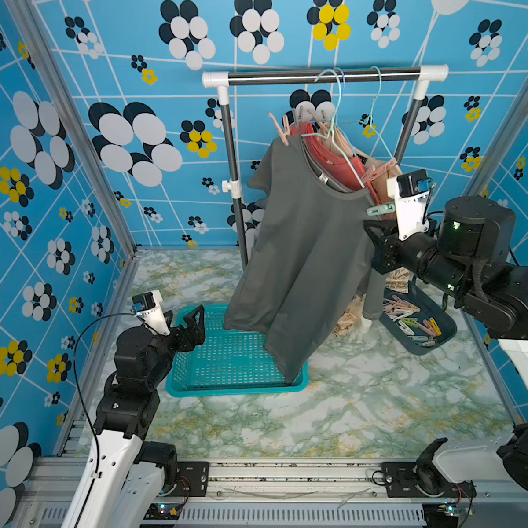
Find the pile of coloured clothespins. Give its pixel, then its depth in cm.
(425, 332), 99.9 cm
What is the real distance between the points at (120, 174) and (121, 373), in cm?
72.8
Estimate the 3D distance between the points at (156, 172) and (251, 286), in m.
0.48
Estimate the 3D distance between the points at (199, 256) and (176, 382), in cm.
53.7
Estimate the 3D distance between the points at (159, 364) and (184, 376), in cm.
30.0
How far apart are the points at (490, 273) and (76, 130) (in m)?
1.01
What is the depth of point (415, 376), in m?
0.92
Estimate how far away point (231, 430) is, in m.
0.83
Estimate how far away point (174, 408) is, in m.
0.86
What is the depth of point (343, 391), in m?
0.89
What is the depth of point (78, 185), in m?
0.95
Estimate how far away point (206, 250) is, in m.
1.23
